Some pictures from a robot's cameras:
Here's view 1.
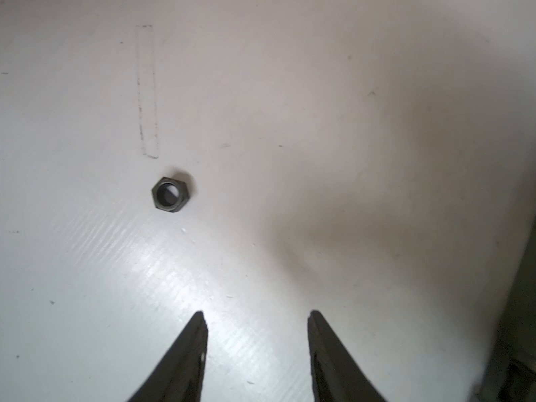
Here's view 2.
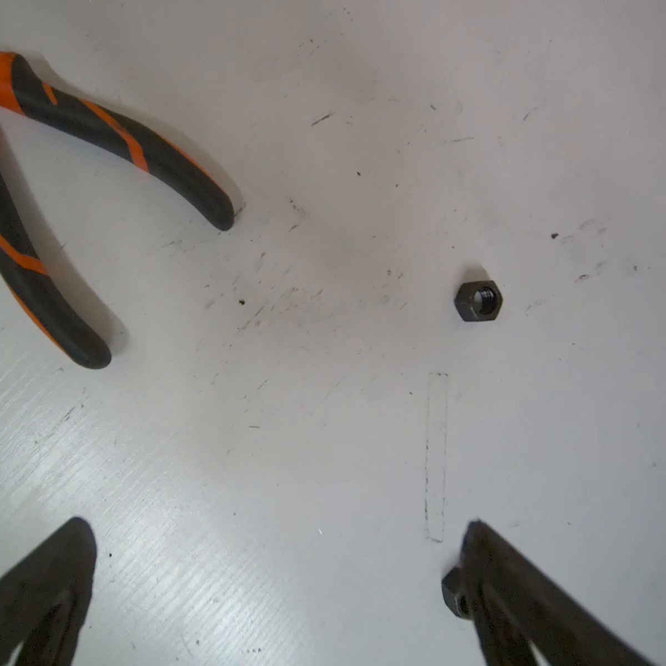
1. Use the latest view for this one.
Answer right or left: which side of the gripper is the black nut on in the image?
right
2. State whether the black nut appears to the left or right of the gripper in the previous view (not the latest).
left
